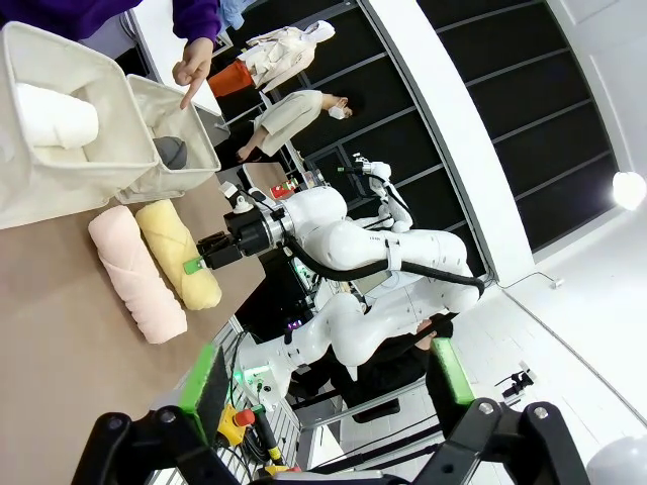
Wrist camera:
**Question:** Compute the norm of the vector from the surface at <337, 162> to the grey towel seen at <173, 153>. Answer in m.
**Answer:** 3.72 m

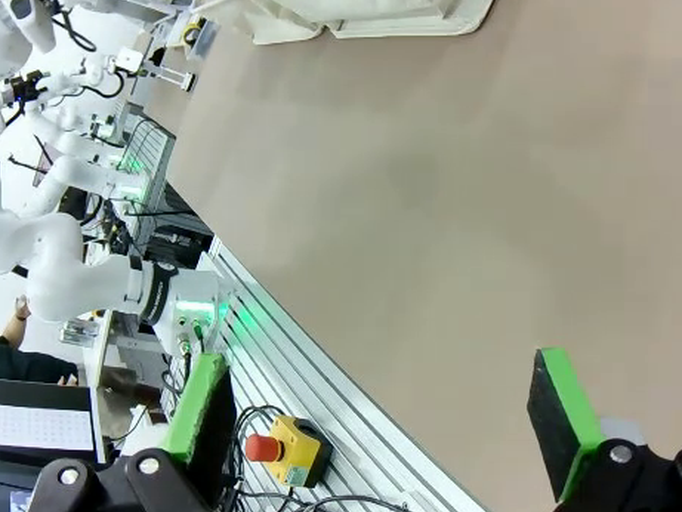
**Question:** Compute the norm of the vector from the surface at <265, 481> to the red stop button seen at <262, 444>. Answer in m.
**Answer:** 0.18 m

